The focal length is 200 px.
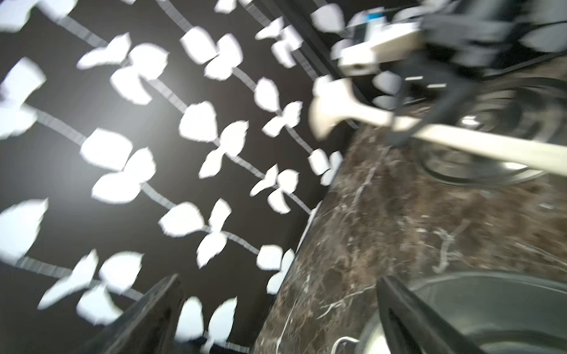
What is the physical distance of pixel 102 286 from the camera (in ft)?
1.49

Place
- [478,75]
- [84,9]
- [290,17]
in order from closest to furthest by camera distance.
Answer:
1. [478,75]
2. [84,9]
3. [290,17]

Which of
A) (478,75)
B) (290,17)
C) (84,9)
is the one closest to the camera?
(478,75)

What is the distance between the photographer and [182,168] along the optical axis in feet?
1.75

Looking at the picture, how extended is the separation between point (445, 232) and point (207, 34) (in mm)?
738

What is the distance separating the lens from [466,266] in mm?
341

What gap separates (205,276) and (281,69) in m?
0.65

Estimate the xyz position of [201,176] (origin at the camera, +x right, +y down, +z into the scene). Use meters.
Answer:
(-0.231, -0.003, 0.557)

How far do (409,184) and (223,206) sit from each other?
49.9 cm

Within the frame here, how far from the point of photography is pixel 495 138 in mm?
176

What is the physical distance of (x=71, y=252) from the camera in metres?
0.43

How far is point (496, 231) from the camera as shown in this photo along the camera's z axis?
33.8cm

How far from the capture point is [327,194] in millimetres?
723

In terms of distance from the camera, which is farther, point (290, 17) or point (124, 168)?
point (290, 17)

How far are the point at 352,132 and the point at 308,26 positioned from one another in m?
0.41

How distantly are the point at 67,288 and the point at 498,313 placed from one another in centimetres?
77.3

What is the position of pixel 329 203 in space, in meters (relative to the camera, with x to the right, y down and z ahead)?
(0.156, 0.082, 0.687)

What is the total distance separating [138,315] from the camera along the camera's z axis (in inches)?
2.65

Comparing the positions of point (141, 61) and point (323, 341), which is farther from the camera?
point (141, 61)

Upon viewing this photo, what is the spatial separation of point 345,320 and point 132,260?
1.655ft

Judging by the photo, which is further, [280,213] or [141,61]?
[280,213]

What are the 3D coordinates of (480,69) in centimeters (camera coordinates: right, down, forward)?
(15.9, -8.2, 16.4)

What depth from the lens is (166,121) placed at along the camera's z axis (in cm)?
51.6
